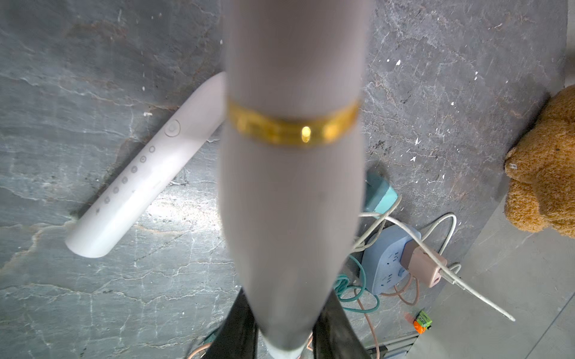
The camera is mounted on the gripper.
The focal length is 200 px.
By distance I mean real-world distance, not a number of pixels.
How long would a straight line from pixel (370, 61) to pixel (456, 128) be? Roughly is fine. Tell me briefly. 22 cm or so.
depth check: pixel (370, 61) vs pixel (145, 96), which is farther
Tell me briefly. Pixel (370, 61), by depth.
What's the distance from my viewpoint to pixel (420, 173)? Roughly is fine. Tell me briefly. Looks like 31 cm.
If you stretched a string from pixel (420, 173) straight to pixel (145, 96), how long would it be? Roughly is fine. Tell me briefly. Looks like 35 cm.
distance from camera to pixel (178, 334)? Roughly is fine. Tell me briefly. I'd estimate 20 cm.
